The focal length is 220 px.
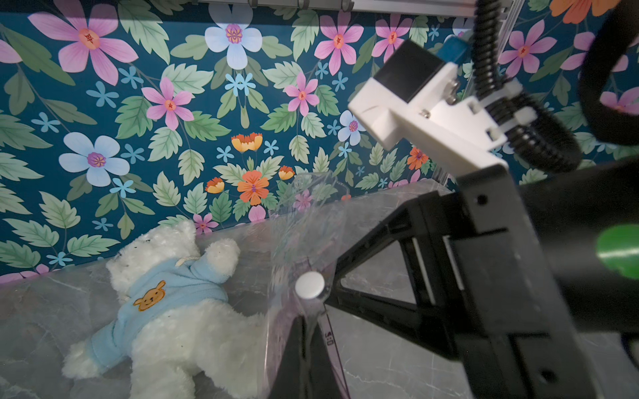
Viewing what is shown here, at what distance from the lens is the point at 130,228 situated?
44.8 cm

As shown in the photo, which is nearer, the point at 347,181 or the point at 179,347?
the point at 179,347

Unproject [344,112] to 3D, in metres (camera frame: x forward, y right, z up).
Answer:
(0.504, 0.080, 0.188)

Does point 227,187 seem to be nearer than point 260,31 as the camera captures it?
No

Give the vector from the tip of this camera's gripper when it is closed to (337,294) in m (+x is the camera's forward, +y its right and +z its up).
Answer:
(0.036, 0.017, -0.001)

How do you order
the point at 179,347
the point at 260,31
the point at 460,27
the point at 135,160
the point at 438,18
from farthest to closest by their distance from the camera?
the point at 460,27, the point at 438,18, the point at 135,160, the point at 260,31, the point at 179,347

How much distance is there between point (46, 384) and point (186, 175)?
1.058 ft

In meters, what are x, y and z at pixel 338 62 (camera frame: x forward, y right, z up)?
(0.443, 0.059, 0.258)

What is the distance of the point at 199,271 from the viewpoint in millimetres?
303

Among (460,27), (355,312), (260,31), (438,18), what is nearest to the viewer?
(355,312)

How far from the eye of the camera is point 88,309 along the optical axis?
356mm

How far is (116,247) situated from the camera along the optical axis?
0.46 meters

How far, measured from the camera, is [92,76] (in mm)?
320

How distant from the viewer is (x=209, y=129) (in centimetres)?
41.5

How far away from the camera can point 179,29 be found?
0.33 meters

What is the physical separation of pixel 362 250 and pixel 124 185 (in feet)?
1.52

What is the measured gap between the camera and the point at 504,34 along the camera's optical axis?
1.699ft

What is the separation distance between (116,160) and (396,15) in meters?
0.57

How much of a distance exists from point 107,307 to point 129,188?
0.623ft

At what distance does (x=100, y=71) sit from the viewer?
1.055ft

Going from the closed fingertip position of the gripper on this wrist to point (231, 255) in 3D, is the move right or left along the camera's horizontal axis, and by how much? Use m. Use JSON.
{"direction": "left", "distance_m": 0.106}

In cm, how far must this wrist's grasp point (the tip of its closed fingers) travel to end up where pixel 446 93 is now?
12.4

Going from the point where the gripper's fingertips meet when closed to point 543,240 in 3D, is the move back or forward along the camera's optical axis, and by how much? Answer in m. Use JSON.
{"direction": "back", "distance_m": 0.019}

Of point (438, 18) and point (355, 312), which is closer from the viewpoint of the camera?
point (355, 312)

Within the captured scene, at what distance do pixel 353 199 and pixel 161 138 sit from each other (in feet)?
1.49

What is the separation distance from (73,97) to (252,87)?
0.849ft

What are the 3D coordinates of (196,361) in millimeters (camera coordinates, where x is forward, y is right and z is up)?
(246, -124, -167)
